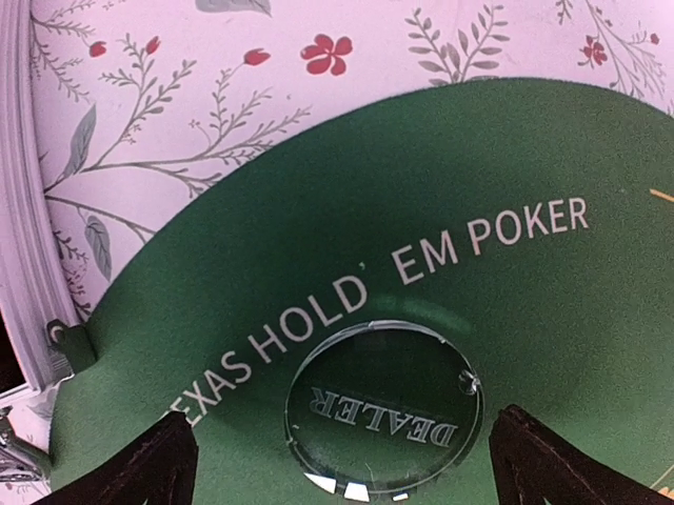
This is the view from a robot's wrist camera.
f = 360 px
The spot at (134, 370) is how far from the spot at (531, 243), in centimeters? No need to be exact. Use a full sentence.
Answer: The straight-line distance between the spot at (531, 243) and the spot at (134, 370) is 14 cm.
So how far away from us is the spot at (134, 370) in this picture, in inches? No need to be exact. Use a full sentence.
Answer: From the viewpoint of this photo, the spot at (134, 370) is 4 in away.
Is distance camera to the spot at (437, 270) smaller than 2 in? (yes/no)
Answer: no
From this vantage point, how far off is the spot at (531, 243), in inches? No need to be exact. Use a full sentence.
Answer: In camera coordinates, the spot at (531, 243) has a depth of 4 in.
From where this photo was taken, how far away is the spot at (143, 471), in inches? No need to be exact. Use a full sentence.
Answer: The range from the camera to the spot at (143, 471) is 3 in.
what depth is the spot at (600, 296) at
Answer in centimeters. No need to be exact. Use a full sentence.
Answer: The camera is separated from the spot at (600, 296) by 10 cm.
